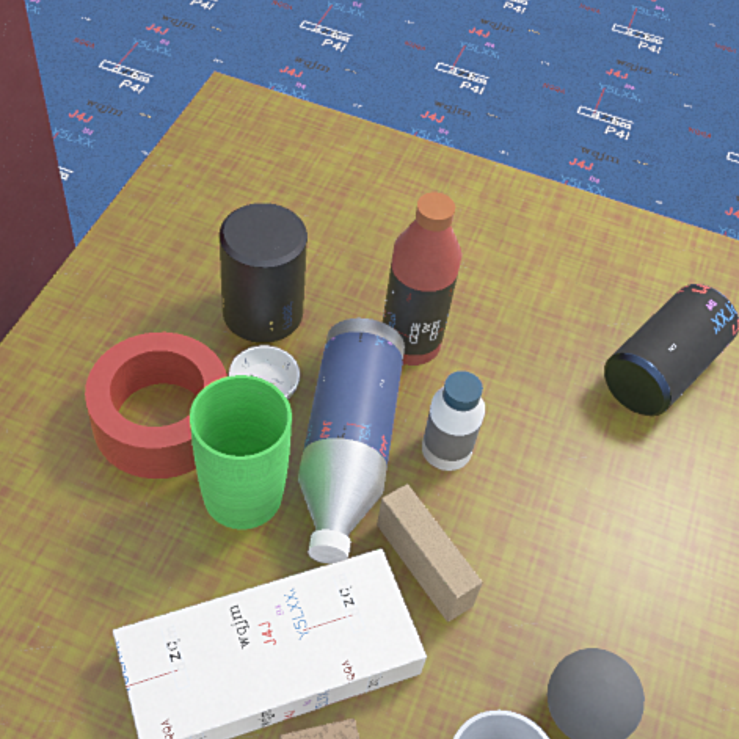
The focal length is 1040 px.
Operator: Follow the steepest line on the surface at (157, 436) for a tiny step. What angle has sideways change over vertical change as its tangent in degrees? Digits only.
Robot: 90
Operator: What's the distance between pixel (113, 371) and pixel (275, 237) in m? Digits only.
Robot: 0.17
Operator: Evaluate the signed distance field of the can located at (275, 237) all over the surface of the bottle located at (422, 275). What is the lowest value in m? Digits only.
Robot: 0.07
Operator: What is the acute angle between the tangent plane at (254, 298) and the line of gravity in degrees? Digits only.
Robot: 0
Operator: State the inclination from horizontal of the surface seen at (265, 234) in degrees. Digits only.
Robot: 0
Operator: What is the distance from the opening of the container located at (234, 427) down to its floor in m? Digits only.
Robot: 0.11
